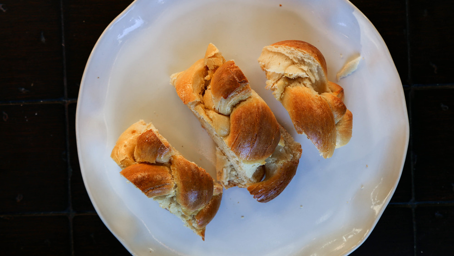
The distance from the point at (x=367, y=165) to the bread end piece near (x=167, y=176) is 17.9 centimetres.
The distance from the point at (x=70, y=60) to the slice of challah bread near (x=239, y=127) is 16.8 centimetres.
The distance from the point at (x=28, y=117) to the point at (x=328, y=148) is 26.6 centimetres.
Measured from the camera, the bread end piece near (x=167, y=176) is 24.1 centimetres away.
Weighing the slice of challah bread near (x=239, y=127) against the point at (x=70, y=60) for camera distance, the nearer is the slice of challah bread near (x=239, y=127).
Between the point at (x=328, y=148) and the point at (x=367, y=165), the one more in the foreground is the point at (x=328, y=148).
